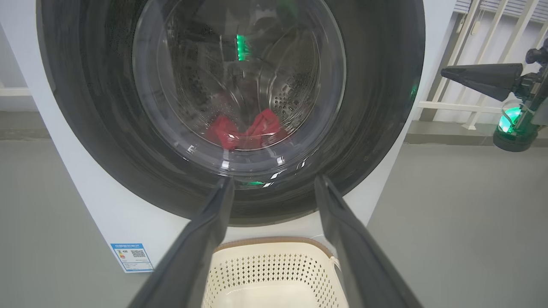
Prompt: Looking at this photo, is the washing machine door at [376, 107] farther from the camera than the spot at pixel [391, 158]?
Response: No

Prompt: What's the distance to the spot at pixel [81, 266] from the camera position? [meters]
Response: 0.537

Prompt: Is the spot at pixel [487, 175] in excess of 2 m from the lens?
Response: No

Prompt: I'd like the distance from the camera to the spot at pixel [431, 119]. [meters]
Response: 1.590

Prompt: How far does the washing machine door at [376, 107] sit from the spot at pixel [128, 148]? [meters]
Response: 0.376

Prompt: Give the range difference of the spot at pixel [476, 19] relative to the spot at pixel [128, 148]. [meters]
Response: 0.860

